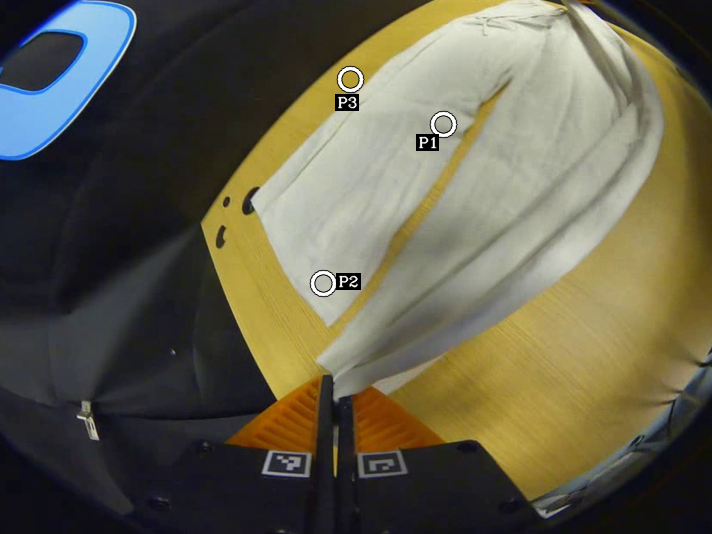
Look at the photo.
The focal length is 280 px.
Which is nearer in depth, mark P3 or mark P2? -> mark P2
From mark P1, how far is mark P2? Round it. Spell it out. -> twenty-five centimetres
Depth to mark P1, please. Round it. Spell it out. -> twenty-six centimetres
